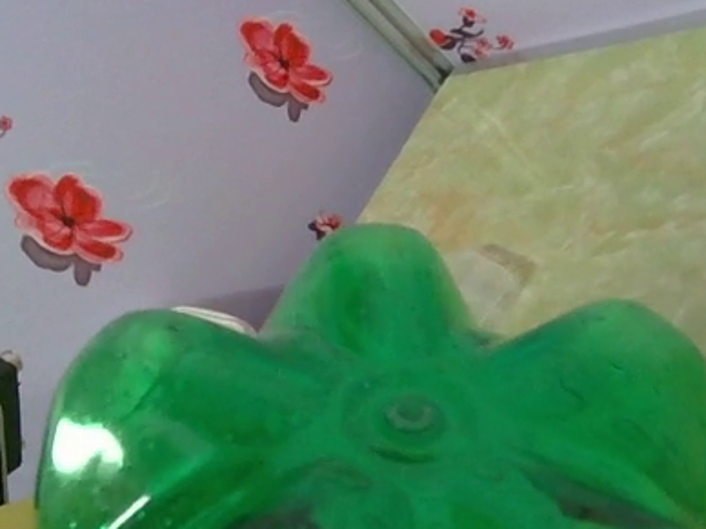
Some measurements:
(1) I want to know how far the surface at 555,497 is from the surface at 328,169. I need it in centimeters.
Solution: 74.6 centimeters
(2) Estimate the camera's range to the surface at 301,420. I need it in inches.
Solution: 2.6 inches
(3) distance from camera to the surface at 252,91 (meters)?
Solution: 0.742 meters
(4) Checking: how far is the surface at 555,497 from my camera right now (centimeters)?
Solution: 6.1 centimeters
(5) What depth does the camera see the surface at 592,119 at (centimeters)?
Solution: 54.2 centimeters
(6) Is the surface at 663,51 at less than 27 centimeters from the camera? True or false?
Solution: false
